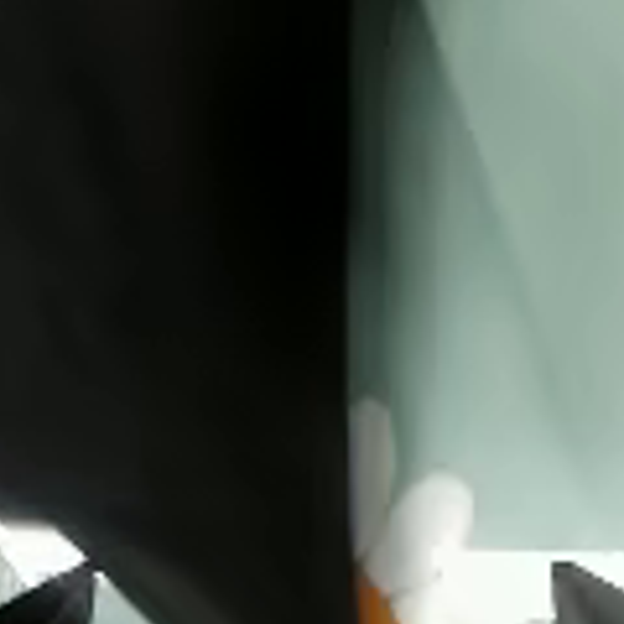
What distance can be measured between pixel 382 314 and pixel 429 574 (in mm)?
59

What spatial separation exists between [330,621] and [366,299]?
80 millimetres

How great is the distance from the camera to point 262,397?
223 mm

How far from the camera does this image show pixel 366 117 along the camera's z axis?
19.5cm

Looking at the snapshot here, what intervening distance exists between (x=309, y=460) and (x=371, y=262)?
1.78 inches

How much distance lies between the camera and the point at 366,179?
0.202 metres

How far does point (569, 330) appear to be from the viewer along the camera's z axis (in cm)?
18.8

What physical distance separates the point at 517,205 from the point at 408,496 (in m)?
0.073

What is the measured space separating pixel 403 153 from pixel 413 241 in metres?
0.016

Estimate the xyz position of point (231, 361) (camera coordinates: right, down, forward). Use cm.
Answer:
(-1.5, 0.9, 21.9)

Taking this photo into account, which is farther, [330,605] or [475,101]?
[330,605]

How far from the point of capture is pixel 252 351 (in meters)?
0.217

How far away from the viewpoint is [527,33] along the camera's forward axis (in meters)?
0.170

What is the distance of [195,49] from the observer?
0.618 feet

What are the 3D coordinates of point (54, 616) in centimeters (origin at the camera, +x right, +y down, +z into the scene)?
(-3.6, 4.3, 16.7)

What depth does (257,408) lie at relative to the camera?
0.224 m

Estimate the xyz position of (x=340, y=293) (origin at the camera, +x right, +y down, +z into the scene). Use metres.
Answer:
(0.005, -0.003, 0.215)

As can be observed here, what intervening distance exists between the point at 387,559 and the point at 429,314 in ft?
0.211

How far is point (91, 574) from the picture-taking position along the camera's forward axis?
0.189 m
